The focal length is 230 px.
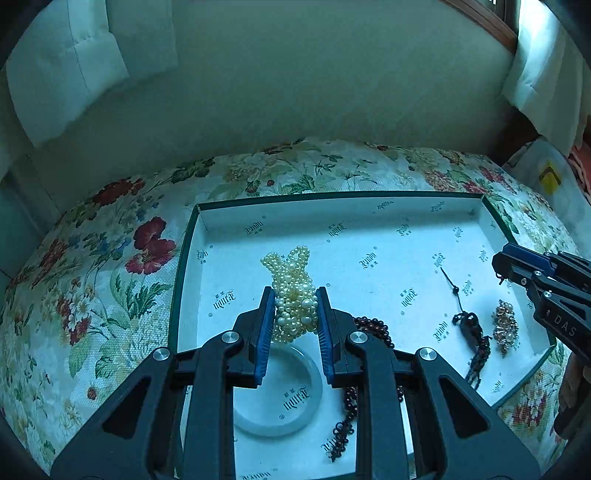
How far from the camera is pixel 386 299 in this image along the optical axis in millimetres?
172

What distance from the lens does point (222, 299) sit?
0.171 meters

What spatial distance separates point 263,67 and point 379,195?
0.281m

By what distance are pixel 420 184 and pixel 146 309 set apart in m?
0.374

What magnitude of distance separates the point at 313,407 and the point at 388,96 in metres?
0.495

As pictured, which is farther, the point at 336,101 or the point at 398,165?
the point at 336,101

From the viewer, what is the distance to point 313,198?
0.657ft

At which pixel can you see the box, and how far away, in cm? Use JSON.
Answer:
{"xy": [185, 266], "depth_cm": 15.6}

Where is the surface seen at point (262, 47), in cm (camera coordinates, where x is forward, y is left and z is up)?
(26.1, 5.1, 30.0)

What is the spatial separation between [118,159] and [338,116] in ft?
1.404

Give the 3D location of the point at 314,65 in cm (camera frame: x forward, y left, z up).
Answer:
(30.0, -3.3, 29.1)

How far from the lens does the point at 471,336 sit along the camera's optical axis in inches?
5.35

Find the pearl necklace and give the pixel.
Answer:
(294, 295)

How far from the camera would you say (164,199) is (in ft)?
0.904

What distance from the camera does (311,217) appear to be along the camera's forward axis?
0.213 m

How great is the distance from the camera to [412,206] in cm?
21.8

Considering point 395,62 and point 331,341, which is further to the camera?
point 395,62

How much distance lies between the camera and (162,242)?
0.228m
